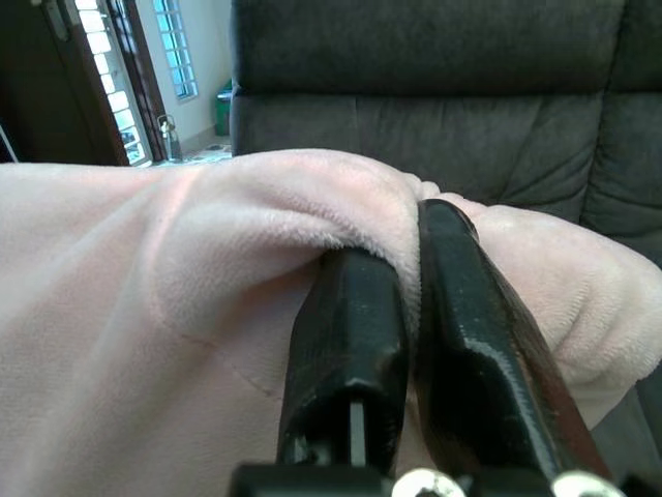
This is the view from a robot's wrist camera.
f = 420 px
> Give me the direct distance from the point at (123, 410) to the point at (454, 158). Report lengths in mm.
They're about 728 mm apart.
> The point at (234, 69): less than 600 mm from camera?
No
> Of the point at (454, 158) and the point at (594, 291), is the latter farther from the camera?
No
> What's the depth of the point at (156, 452) in this frame in mm?
It's about 91 mm away.
> Camera distance of the point at (123, 410) in mm?
88 mm or so.
